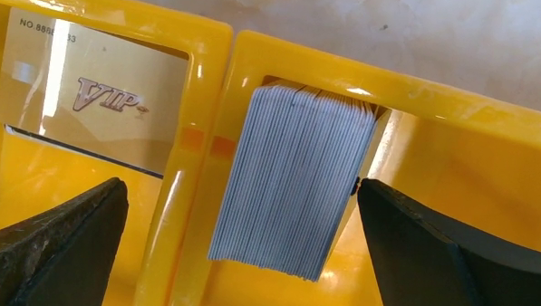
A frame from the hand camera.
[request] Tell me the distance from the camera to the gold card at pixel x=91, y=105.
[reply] 6.7 inches.
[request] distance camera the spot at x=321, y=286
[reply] 8.7 inches.
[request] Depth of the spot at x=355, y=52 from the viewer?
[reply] 7.2 inches.
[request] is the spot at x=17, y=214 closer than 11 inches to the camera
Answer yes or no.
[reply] Yes.
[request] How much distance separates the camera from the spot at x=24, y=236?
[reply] 3.4 inches.
